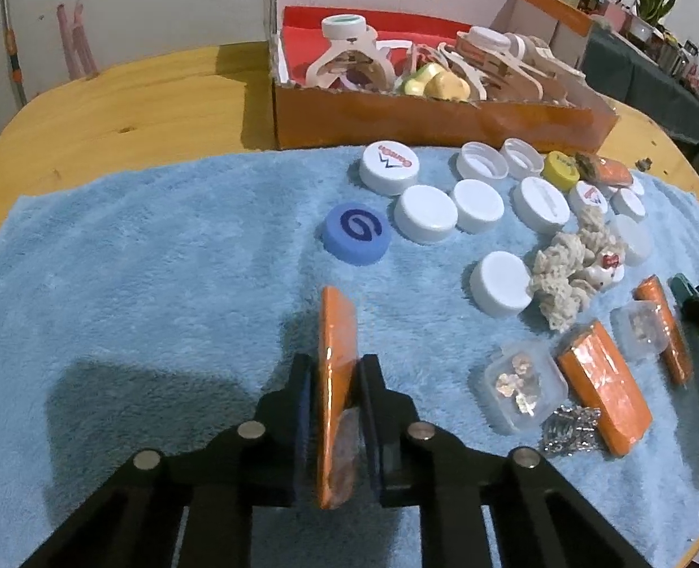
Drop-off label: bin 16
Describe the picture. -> A black gripper is over a table with small objects scattered on it and an open box at the back.
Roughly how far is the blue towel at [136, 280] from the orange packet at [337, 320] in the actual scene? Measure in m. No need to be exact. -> 0.10
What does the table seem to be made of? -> The table seems to be made of wood.
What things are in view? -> There are bottle caps, orange-wrapped items, small clear containers, a knotted string item, a box, a cloth and a gripper.
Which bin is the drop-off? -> The drop-off is bin 16.
